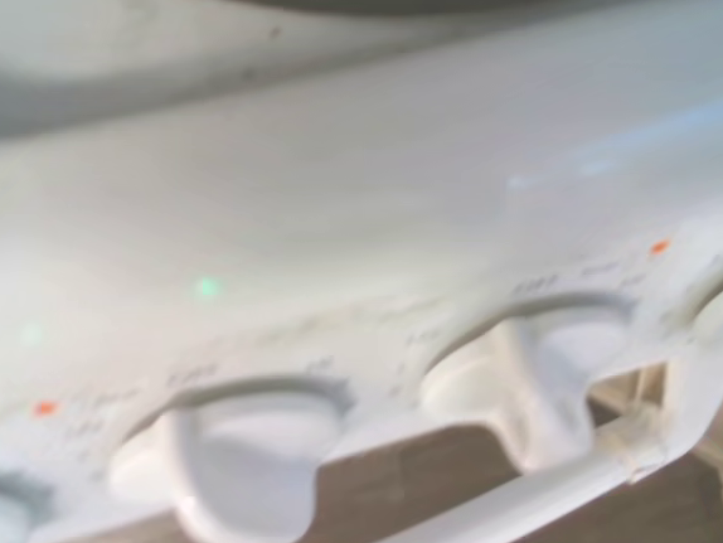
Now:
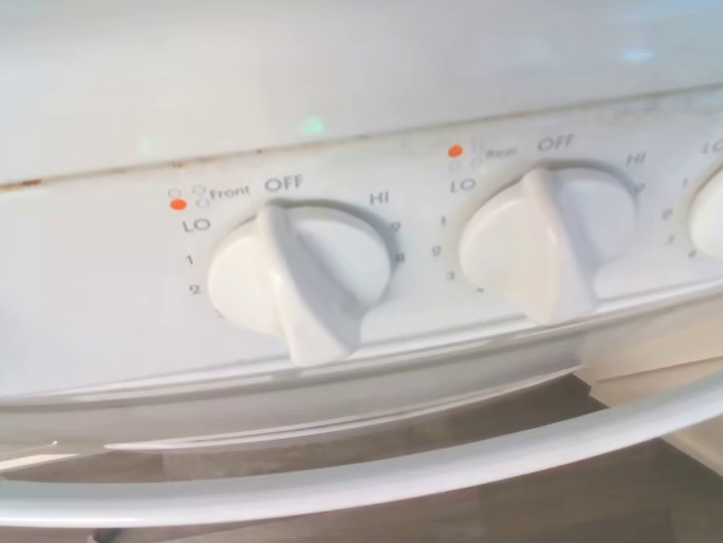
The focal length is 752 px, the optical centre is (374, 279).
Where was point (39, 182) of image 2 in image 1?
out of view
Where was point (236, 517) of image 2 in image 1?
out of view
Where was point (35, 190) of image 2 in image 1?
out of view
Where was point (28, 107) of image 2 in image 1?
out of view
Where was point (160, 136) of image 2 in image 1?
out of view
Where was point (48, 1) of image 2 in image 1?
out of view
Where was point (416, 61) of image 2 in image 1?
out of view
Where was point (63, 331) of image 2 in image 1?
out of view
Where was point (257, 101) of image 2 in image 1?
out of view
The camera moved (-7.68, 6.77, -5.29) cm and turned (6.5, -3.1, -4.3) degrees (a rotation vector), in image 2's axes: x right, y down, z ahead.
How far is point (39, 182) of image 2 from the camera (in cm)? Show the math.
In image 1: out of view, so can't triangulate
Depth ≈ 17.4 cm
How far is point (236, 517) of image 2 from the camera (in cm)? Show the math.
In image 1: out of view, so can't triangulate
Depth ≈ 28.6 cm
